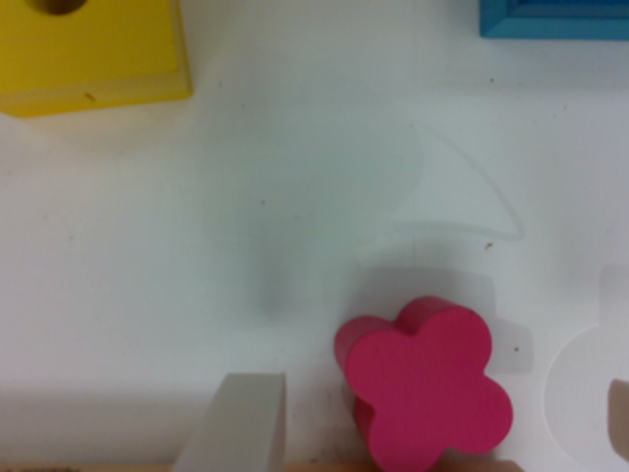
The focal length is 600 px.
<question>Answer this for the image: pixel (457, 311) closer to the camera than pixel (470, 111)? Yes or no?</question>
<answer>Yes.</answer>
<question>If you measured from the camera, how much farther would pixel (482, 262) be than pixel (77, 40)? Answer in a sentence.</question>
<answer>Pixel (482, 262) is more remote from the camera than pixel (77, 40) by 40 mm.</answer>
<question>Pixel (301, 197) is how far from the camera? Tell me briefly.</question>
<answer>Pixel (301, 197) appears at a camera distance of 180 mm.</answer>
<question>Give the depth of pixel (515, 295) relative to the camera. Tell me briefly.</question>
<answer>The camera depth at pixel (515, 295) is 186 mm.</answer>
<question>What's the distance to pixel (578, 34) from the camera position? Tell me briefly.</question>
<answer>The z-distance from the camera to pixel (578, 34) is 180 mm.</answer>
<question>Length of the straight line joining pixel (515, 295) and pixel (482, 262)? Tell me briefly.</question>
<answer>The estimated distance from pixel (482, 262) to pixel (515, 295) is 15 mm.</answer>
